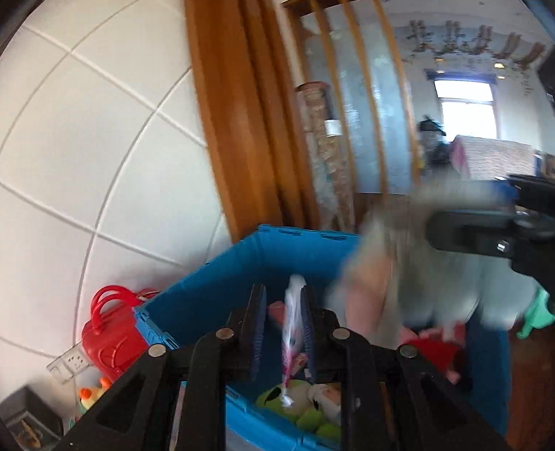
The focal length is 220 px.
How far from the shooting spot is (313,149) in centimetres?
109.6

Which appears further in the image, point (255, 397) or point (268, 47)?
point (268, 47)

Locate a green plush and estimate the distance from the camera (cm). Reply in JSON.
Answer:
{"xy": [300, 403], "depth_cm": 29.0}

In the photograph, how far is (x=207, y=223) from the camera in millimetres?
783

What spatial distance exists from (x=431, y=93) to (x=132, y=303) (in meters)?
4.150

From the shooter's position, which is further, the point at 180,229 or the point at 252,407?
the point at 180,229

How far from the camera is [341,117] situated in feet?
4.049

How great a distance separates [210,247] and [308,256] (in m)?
0.419

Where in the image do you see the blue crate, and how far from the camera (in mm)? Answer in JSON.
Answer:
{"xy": [208, 279], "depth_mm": 473}

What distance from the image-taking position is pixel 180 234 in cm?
69.6

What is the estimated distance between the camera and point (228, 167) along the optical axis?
0.708m

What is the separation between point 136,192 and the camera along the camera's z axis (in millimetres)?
565

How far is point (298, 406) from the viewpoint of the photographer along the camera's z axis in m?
0.284

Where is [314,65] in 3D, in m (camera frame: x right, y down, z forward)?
(0.245, -1.074, 1.198)

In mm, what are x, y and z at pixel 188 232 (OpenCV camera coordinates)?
(-303, 23, 722)

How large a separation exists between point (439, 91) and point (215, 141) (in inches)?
152.74

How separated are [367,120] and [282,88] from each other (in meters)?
0.643

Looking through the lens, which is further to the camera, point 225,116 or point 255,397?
point 225,116

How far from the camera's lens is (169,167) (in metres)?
0.645

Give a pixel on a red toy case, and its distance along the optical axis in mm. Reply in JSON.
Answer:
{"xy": [107, 330], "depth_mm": 376}
